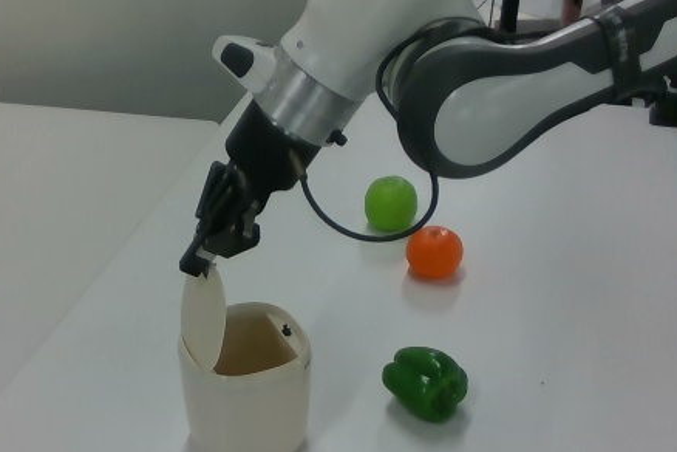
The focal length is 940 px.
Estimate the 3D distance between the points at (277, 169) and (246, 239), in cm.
6.5
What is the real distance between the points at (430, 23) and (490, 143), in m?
0.129
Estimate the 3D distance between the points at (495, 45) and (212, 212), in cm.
28.3
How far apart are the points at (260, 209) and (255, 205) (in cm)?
0.6
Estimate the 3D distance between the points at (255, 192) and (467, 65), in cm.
21.5
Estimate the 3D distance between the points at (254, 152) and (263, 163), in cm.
1.2
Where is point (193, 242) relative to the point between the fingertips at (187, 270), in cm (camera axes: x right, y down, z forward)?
0.6, -2.5, -1.9
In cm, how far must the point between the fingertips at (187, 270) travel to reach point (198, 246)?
3.4
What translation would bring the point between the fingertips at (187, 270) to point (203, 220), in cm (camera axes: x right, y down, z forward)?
1.5, -4.5, -2.5
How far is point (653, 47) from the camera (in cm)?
68.0
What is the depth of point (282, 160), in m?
0.806
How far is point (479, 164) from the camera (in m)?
0.711
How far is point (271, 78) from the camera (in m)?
0.781
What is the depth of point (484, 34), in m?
0.728
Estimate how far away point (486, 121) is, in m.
0.685
